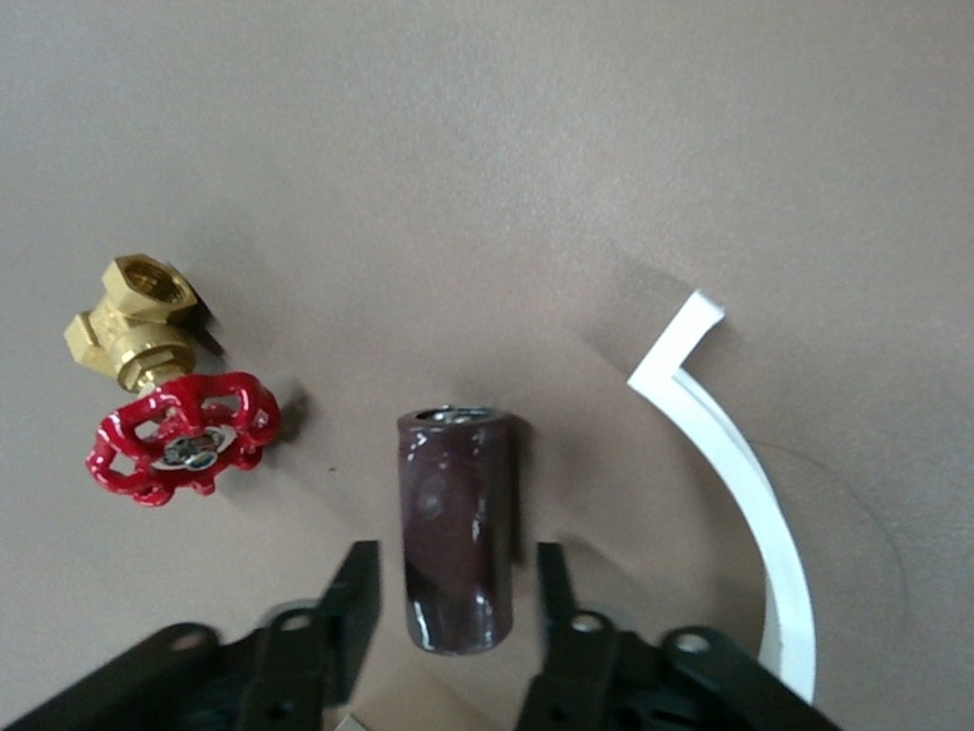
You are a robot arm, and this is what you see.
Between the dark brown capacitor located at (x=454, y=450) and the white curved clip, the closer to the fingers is the dark brown capacitor.
